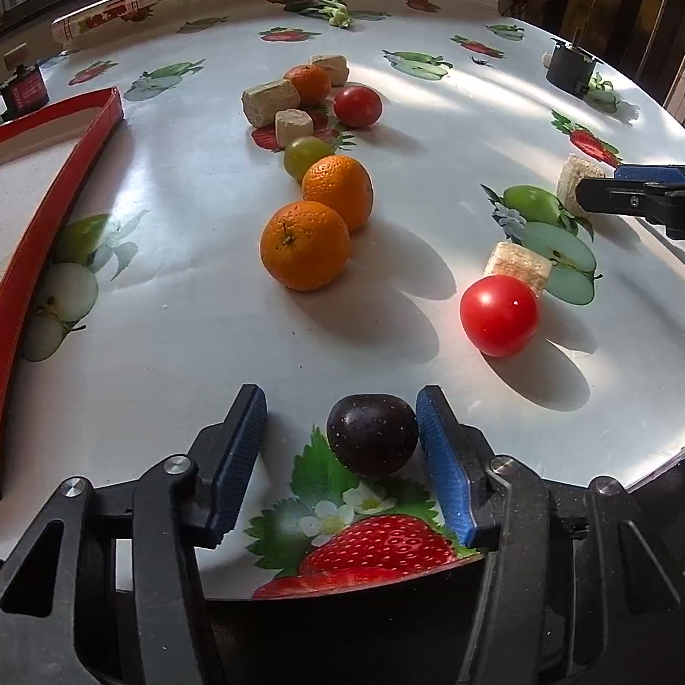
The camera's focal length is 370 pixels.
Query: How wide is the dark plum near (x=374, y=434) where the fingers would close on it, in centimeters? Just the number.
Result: 2.7
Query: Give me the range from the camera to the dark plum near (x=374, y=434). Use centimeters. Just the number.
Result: 10.0
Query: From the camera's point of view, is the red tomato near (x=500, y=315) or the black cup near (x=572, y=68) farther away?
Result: black cup
